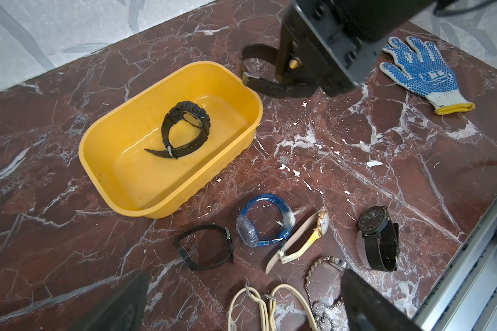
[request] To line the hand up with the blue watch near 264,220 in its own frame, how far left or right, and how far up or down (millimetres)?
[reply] right by 29 mm, down by 102 mm
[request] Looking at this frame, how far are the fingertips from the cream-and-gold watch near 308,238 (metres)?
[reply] roughly 0.205 m
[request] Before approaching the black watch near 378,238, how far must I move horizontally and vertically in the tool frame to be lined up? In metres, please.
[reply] right by 0.171 m, down by 0.096 m
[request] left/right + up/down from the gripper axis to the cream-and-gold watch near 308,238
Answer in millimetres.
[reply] right by 89 mm, down by 116 mm
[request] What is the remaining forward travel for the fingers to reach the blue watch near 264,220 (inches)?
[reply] roughly 6.4 in
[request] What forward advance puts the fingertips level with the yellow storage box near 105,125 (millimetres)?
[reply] roughly 216 mm
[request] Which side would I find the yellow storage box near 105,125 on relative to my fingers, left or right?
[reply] left
